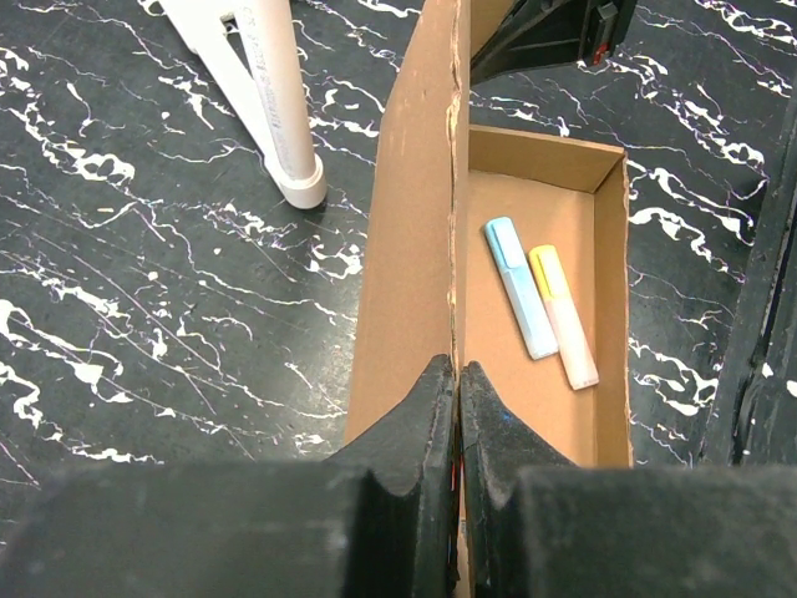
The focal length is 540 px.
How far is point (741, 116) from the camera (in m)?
0.524
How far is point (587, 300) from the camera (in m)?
0.436
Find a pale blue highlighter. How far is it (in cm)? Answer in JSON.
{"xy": [508, 256], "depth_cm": 42.2}
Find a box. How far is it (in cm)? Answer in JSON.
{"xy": [453, 304], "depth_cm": 14.3}
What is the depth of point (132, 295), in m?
0.394
